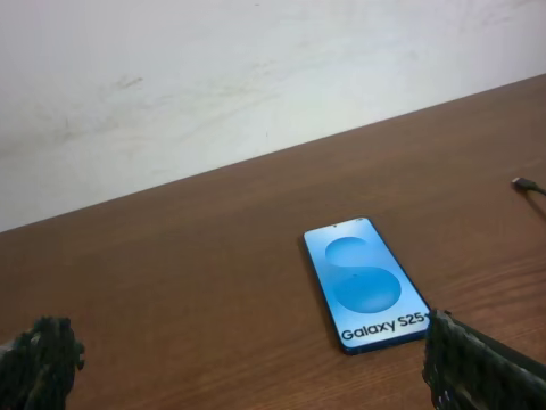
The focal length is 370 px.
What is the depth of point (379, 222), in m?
0.409
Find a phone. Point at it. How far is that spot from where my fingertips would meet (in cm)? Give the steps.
Where the fingertips would meet: pixel (249, 336), depth ≈ 9.5 cm
Phone: pixel (378, 305), depth ≈ 30.1 cm
Forward = object depth - fingertip depth = 30.1 - 9.5 = 20.6 cm
Right of the fingertips ≈ 10.3 cm
Down from the fingertips ≈ 4.8 cm
Total distance = √(forward² + right² + down²) = √(20.6² + 10.3² + 4.8²) = 23.5 cm
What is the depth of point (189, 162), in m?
0.621
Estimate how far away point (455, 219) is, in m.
0.383
